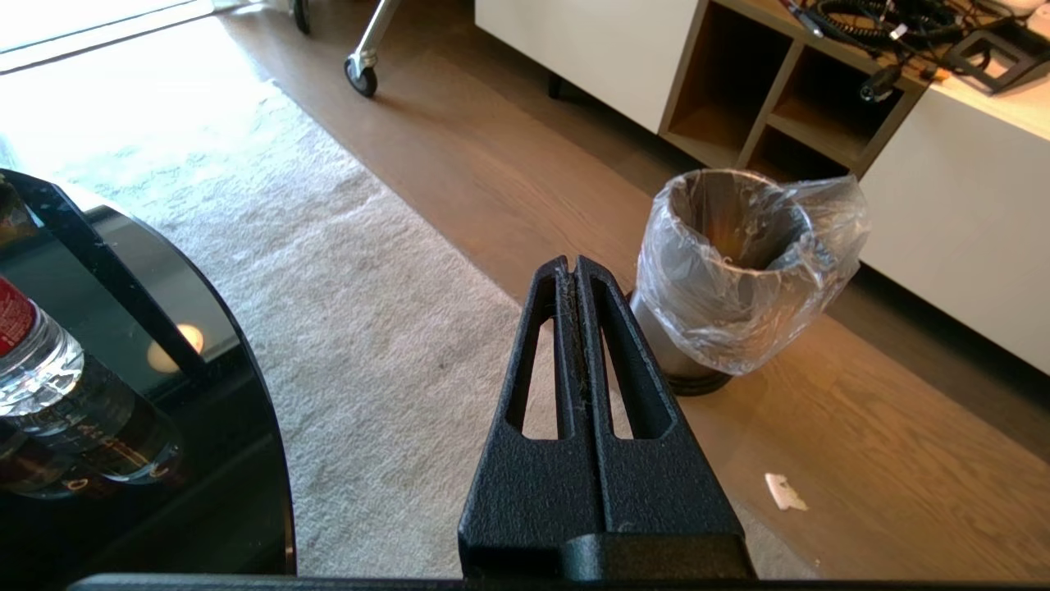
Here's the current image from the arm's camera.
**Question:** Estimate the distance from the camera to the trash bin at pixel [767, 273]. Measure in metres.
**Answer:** 0.648

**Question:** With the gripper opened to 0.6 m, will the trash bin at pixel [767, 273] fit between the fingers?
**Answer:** yes

